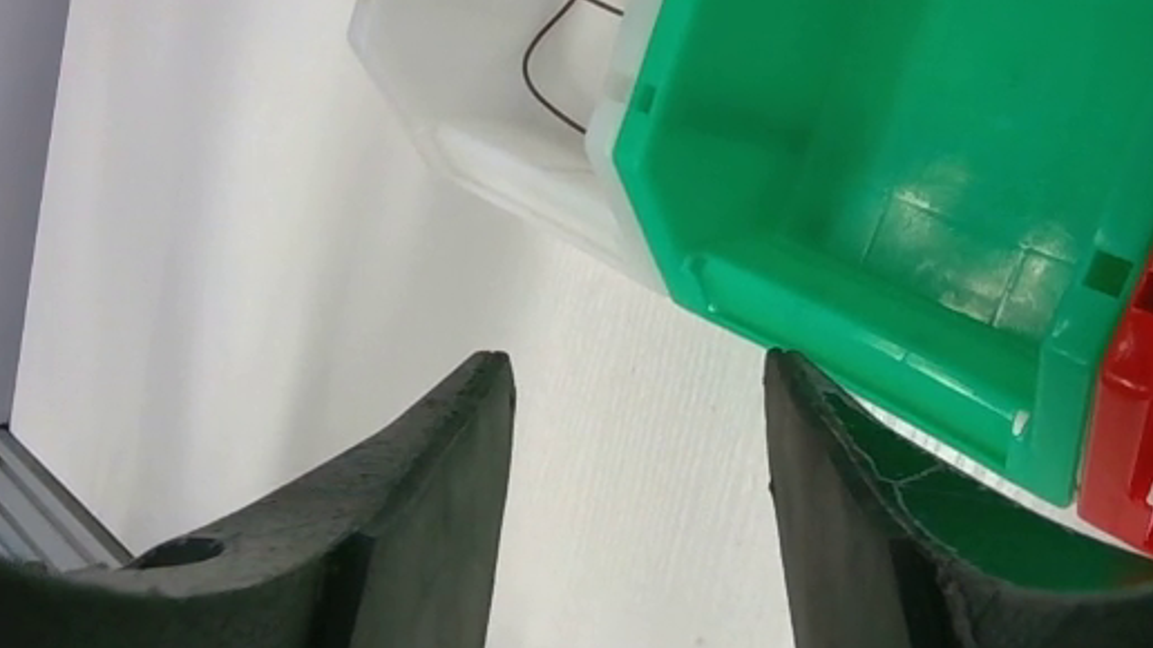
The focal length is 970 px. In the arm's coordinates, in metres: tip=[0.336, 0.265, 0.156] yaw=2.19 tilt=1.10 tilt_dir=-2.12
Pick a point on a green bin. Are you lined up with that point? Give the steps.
Green bin: at (863, 300)
Where the gripper would land, going straight down: (898, 353)
Error right in the picture ≈ -0.014 m
Error up in the picture ≈ 0.013 m
Picture right, in the arm's axes = (cos(yaw), sin(yaw)) = (cos(2.19), sin(2.19)) = (-0.580, 0.814)
Picture up, in the arm's axes = (-sin(yaw), cos(yaw)) = (-0.814, -0.580)
Move = error right · picture right + error up · picture up = -0.014 · (-0.580, 0.814) + 0.013 · (-0.814, -0.580) = (-0.002, -0.019) m
Goal = tip + move = (0.336, 0.265) + (-0.002, -0.019) = (0.334, 0.246) m
Distance to move = √((-0.002)² + (-0.019)²) = 0.019 m
Lined up (within 0.02 m)? 0.019 < 0.02, so yes
